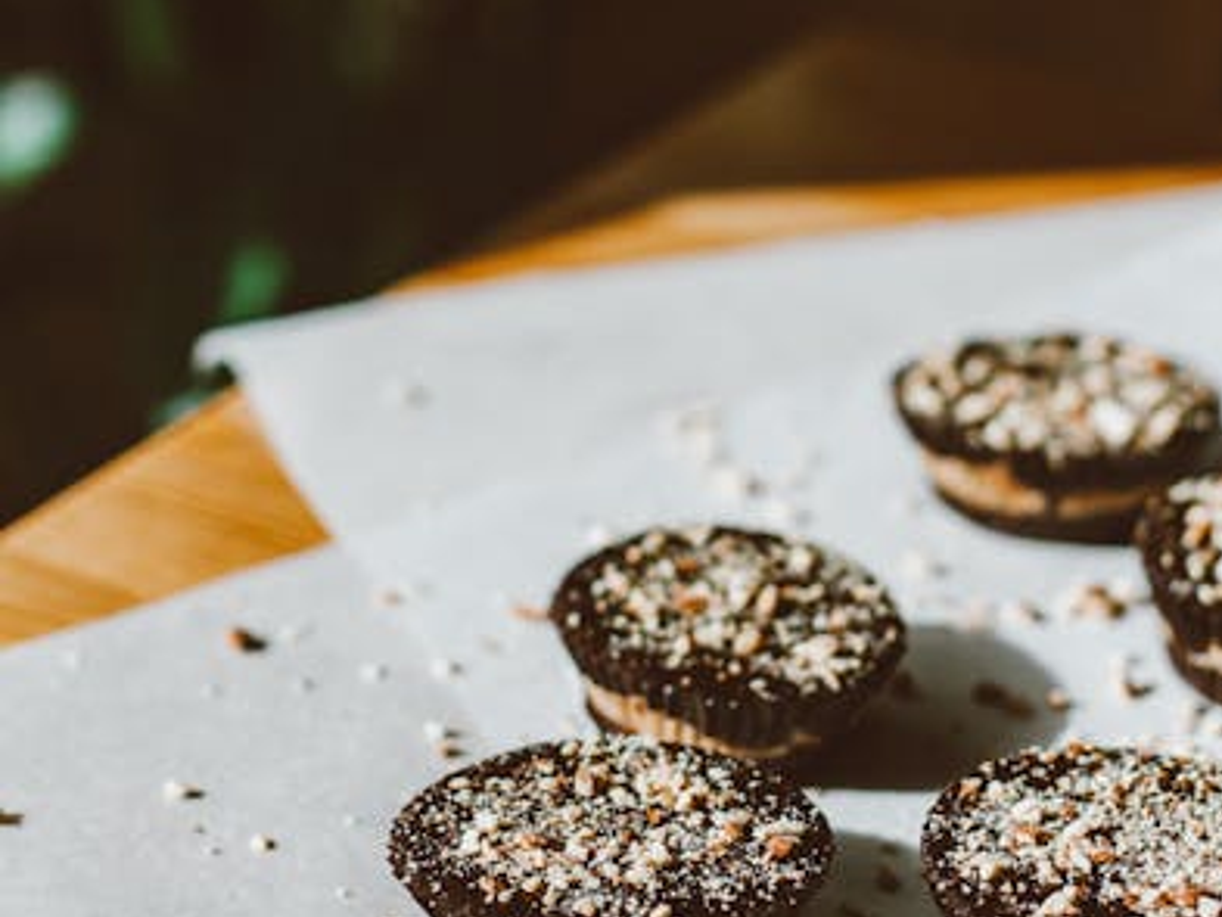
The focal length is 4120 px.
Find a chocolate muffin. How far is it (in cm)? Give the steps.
Pixel: (611, 871)
Edges: (396, 875), (828, 868)
Size in pixels = sqrt((828 - 396)^2 + (875 - 868)^2) = 432 px
Actual size: about 5.5 cm
Distance = focal length * actual size / size in pixels = 4120 * 5.5 / 432 = 52.5 cm
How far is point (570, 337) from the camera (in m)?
0.71
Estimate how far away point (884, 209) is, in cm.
77.3
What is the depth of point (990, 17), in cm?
115.7
